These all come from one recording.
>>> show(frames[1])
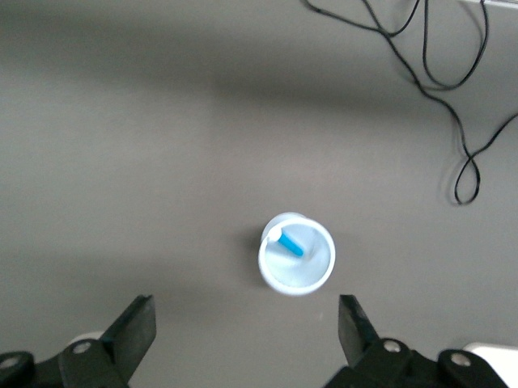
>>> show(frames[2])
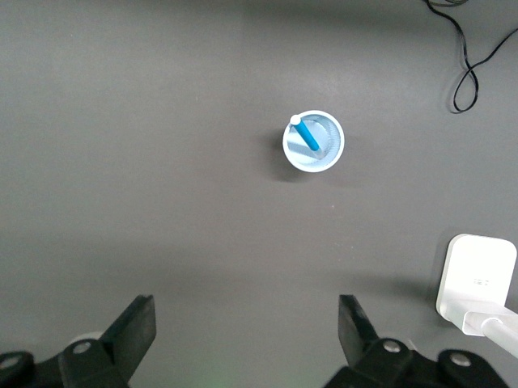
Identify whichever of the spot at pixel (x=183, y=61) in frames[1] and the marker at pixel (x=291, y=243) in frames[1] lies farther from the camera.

Farther: the spot at pixel (x=183, y=61) in frames[1]

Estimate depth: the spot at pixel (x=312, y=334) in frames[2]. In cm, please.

60.5 cm, roughly.

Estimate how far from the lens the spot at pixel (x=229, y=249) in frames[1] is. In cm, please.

About 46.2 cm.

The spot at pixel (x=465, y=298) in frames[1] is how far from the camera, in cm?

48.4 cm from the camera.

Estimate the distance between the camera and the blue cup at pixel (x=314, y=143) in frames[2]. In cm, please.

I'd say 49.8 cm.

